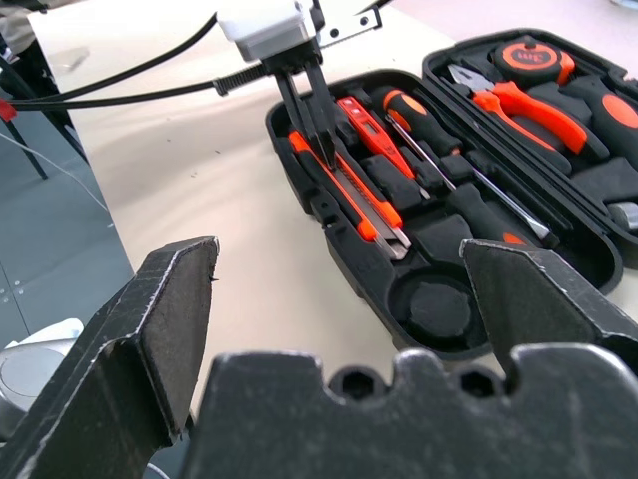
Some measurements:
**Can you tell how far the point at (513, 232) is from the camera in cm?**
23.7

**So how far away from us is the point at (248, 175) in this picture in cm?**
31.1

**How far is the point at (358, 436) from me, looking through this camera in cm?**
4.3

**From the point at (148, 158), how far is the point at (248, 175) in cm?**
9.1

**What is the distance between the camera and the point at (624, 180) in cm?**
25.8

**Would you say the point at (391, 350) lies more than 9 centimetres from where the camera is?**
yes

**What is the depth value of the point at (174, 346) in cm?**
7.0

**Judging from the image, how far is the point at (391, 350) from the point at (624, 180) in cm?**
18.9

